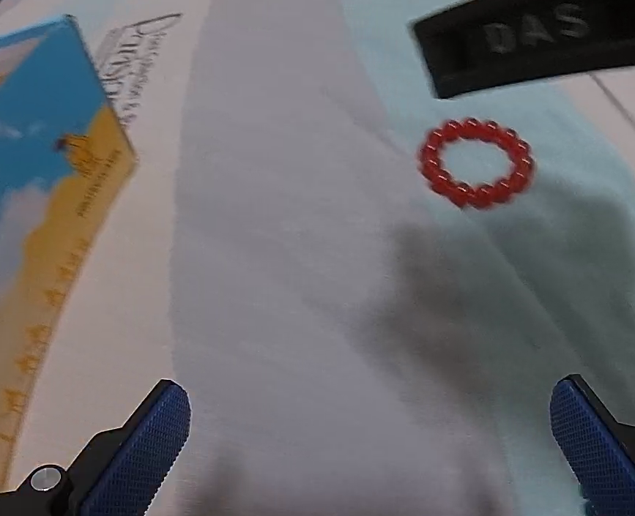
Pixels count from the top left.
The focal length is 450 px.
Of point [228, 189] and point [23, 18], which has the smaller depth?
Point [228, 189]
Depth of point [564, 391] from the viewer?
9.9 cm
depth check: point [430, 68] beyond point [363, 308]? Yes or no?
No
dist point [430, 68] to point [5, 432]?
25.0 cm
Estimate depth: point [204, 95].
33.6 cm
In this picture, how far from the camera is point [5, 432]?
18.2 cm
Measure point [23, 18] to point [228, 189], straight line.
65.7 cm
